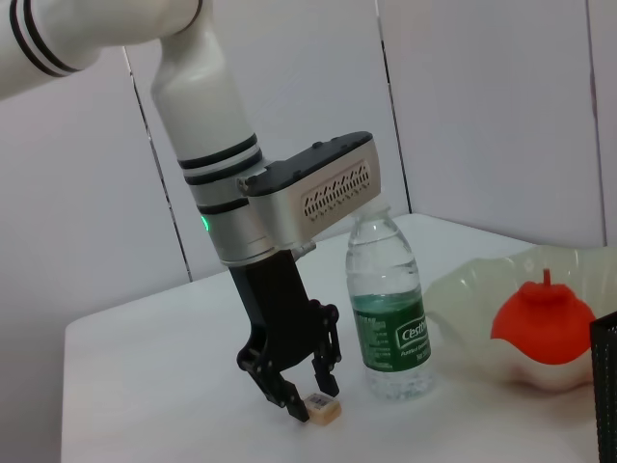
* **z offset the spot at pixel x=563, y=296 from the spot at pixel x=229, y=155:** 0.078 metres.
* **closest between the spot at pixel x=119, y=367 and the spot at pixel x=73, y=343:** The spot at pixel x=119, y=367.
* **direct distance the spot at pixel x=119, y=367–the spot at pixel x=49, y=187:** 0.319 metres.
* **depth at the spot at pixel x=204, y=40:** 0.377 metres.
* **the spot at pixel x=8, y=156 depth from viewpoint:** 0.814 metres.
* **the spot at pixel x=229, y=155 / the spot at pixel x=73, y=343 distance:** 0.500 metres.
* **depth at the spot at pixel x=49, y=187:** 0.839 metres.
